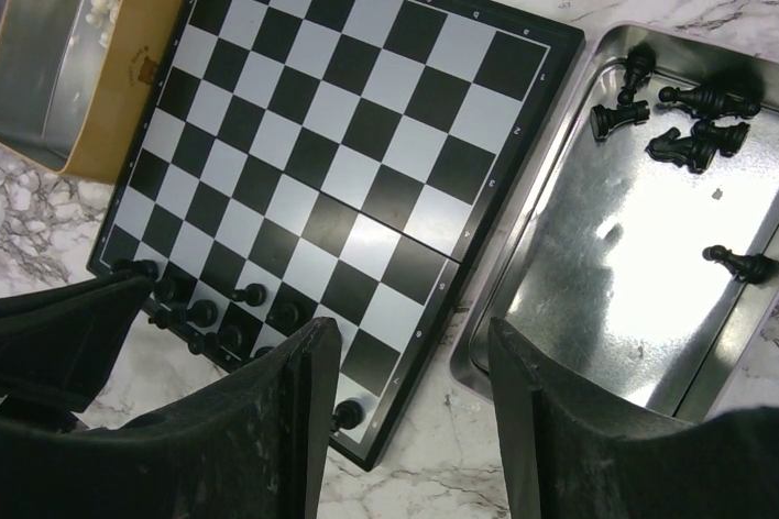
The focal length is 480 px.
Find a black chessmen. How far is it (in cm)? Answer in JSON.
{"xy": [683, 151], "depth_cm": 23.9}
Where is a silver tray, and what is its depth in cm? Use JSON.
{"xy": [595, 275], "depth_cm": 26.2}
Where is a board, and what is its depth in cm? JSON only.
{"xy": [346, 112], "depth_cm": 29.8}
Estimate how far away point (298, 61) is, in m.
0.310
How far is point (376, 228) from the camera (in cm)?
29.1
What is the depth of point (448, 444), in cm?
29.3
